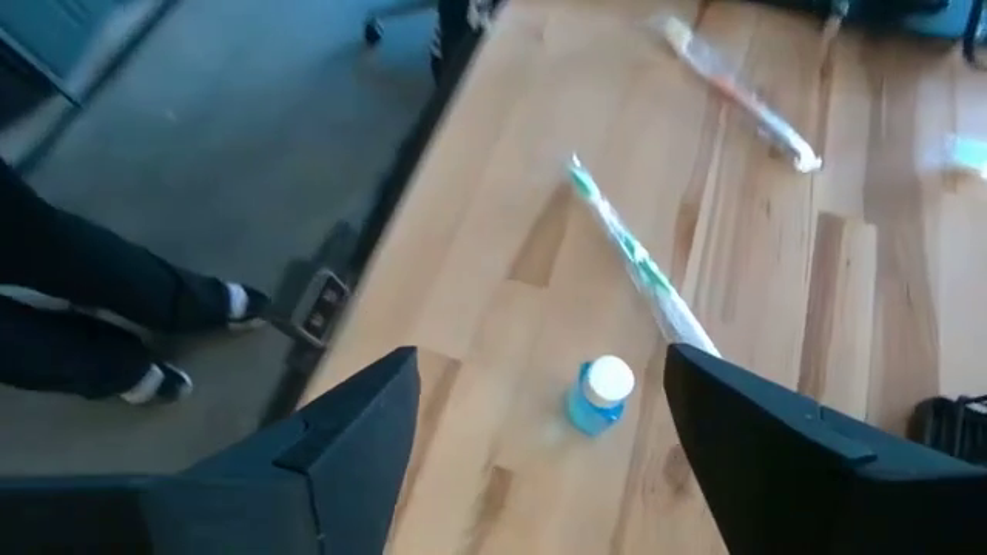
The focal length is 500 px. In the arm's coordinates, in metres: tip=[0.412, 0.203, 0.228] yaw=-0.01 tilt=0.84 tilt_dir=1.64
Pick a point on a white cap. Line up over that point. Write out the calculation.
White cap: at (608, 386)
Going straight down, the gripper lands at: (548, 472)
Offset right in the picture ≈ 0.031 m
Offset up in the picture ≈ 0.031 m
Picture right, in the arm's axes = (cos(yaw), sin(yaw)) = (cos(-0.01), sin(-0.01)) = (1.000, -0.010)
Picture up, in the arm's axes = (-sin(yaw), cos(yaw)) = (0.010, 1.000)
Move = offset right · picture right + offset up · picture up = 0.031 · (1.000, -0.010) + 0.031 · (0.010, 1.000) = (0.031, 0.031) m
Target = tip + move = (0.412, 0.203) + (0.031, 0.031) = (0.443, 0.234) m
Distance to move = √(0.031² + 0.031²) = 0.044 m
Lined up already (within 0.02 m)? 0.044 ≥ 0.02, so no
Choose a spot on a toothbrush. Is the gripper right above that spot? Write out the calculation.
Toothbrush: at (680, 326)
Going straight down, the gripper lands at: (548, 472)
Offset right in the picture ≈ 0.095 m
Offset up in the picture ≈ 0.095 m
Picture right, in the arm's axes = (cos(yaw), sin(yaw)) = (cos(-0.01), sin(-0.01)) = (1.000, -0.010)
Picture up, in the arm's axes = (-sin(yaw), cos(yaw)) = (0.010, 1.000)
Move = offset right · picture right + offset up · picture up = 0.095 · (1.000, -0.010) + 0.095 · (0.010, 1.000) = (0.096, 0.094) m
Target = tip + move = (0.412, 0.203) + (0.096, 0.094) = (0.508, 0.297) m
Distance to move = √(0.096² + 0.094²) = 0.134 m
Lined up (within 0.02 m)? 0.134 ≥ 0.02, so no
